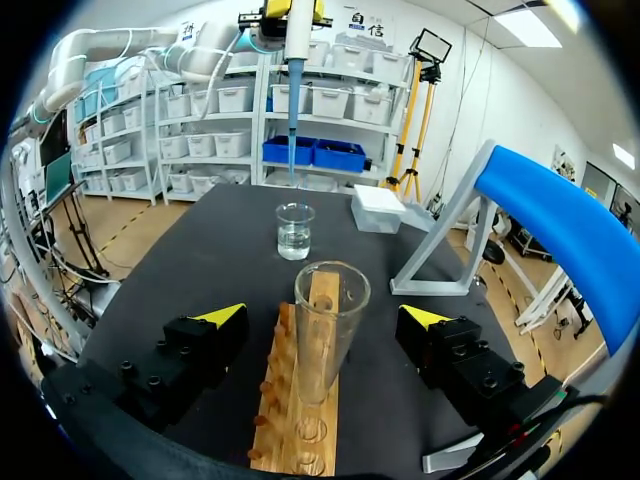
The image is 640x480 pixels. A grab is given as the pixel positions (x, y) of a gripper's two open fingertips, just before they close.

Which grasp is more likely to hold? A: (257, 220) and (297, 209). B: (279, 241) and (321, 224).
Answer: B

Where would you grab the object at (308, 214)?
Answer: [[270, 226], [319, 228]]

